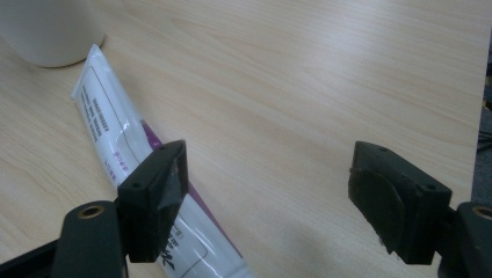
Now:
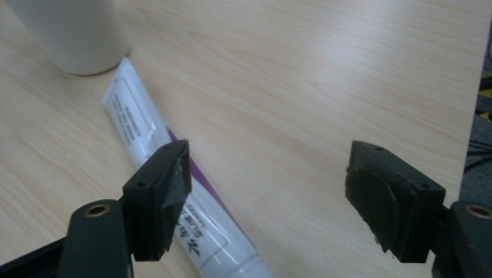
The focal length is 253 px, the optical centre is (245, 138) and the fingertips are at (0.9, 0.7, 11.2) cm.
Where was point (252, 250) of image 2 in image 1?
[238, 261]
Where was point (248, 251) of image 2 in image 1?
[233, 262]
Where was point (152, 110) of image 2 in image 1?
[125, 102]
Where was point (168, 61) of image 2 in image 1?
[147, 50]
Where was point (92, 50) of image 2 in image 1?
[59, 38]
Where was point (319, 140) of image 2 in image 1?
[314, 130]
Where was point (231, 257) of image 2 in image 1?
[213, 269]
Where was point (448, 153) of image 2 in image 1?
[457, 140]
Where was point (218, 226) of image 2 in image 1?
[198, 232]
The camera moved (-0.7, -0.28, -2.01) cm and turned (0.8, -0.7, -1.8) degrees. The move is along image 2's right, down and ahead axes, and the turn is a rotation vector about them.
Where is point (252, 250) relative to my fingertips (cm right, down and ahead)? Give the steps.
Match in image 1: (238, 261)
Lens distortion: small
With the camera's turn undone = (238, 261) rotated by (-0.8, 0.7, 1.8) degrees = (237, 265)
Disparity in x = 237 - 252 = -15 px
Pixels from centre = 237 - 245 = -8 px
Depth = (focal length * move right - pixels from centre * move ahead) / disparity = (253 * (-0.7) - (-8) * (-2.01)) / (-15) = (-177.1 - 16.08) / (-15) = -193.18 / (-15) = 12.9 cm
Right of the camera = (x - centre x) * depth / focal length = (252 - 245) * 12.9 / 253 = 0.4 cm
Down from the camera = (y - centre y) * depth / focal length = (250 - 138) * 12.9 / 253 = 5.7 cm
Offset = (right, down, depth) - fingertips = (0.4, 5.7, 12.9) - (0.9, 0.7, 11.2) = (-0.5, 5.0, 1.7) cm
Is that point where the fingertips would close? no
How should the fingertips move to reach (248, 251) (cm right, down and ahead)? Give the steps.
Match in image 1: (233, 262)
Lens distortion: small
With the camera's turn undone = (233, 262) rotated by (-0.8, 0.7, 1.8) degrees = (232, 266)
Disparity in x = 232 - 248 = -16 px
Pixels from centre = 232 - 245 = -13 px
Depth = (focal length * move right - pixels from centre * move ahead) / disparity = (253 * (-0.7) - (-13) * (-2.01)) / (-16) = (-177.1 - 26.13) / (-16) = -203.23 / (-16) = 12.7 cm
Right of the camera = (x - centre x) * depth / focal length = (248 - 245) * 12.7 / 253 = 0.2 cm
Down from the camera = (y - centre y) * depth / focal length = (251 - 138) * 12.7 / 253 = 5.7 cm
Offset = (right, down, depth) - fingertips = (0.2, 5.7, 12.7) - (0.9, 0.7, 11.2) = (-0.7, 5.0, 1.5) cm
Is that point where the fingertips would close? no
